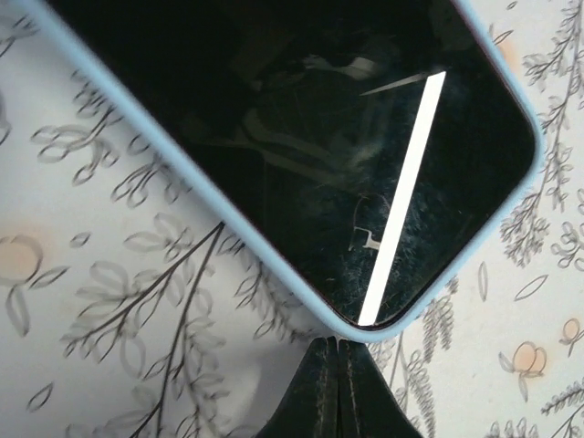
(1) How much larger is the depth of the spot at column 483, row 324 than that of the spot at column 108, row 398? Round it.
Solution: ~2 centimetres
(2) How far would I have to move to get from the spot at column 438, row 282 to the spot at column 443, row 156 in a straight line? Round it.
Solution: ~3 centimetres
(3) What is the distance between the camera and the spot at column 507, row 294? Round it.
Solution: ~11 centimetres
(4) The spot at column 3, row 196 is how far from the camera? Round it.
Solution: ~8 centimetres
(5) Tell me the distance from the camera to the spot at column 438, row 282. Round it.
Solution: ~9 centimetres
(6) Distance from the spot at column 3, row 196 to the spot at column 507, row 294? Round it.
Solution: ~13 centimetres
